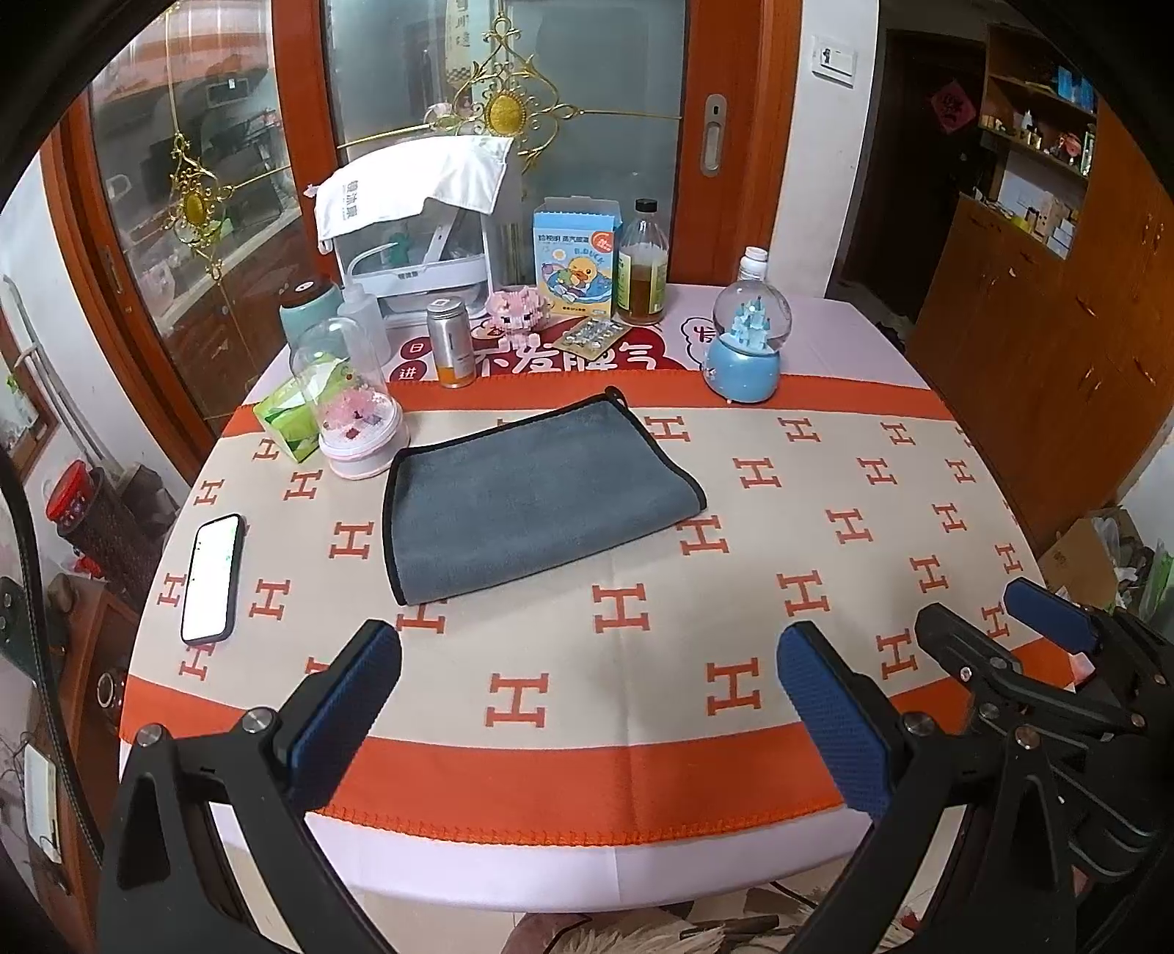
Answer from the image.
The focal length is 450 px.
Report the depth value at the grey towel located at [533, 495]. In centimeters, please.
roughly 43.8 centimeters
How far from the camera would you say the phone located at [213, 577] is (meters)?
roughly 0.368 meters
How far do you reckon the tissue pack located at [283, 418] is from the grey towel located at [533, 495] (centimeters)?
roughly 32.1 centimeters
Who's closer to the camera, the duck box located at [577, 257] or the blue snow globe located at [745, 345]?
the blue snow globe
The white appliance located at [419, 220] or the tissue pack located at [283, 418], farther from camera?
the white appliance
